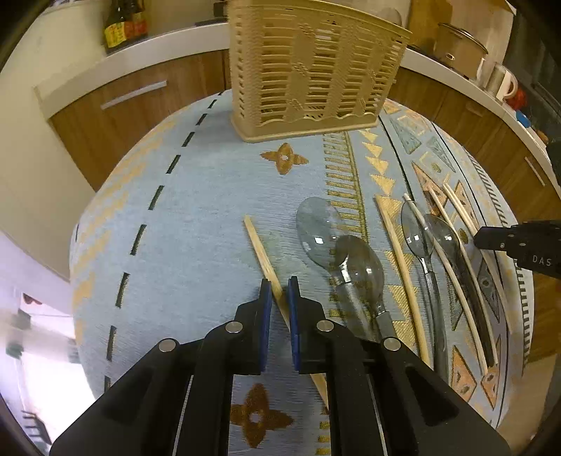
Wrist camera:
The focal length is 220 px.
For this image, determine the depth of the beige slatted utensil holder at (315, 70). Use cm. The depth is 14.9 cm.
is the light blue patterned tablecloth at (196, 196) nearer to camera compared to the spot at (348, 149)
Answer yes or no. yes
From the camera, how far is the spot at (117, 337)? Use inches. Its depth is about 4.0 in.
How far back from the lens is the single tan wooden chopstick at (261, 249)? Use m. I'd estimate 0.142 m.
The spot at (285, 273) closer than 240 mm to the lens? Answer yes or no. yes
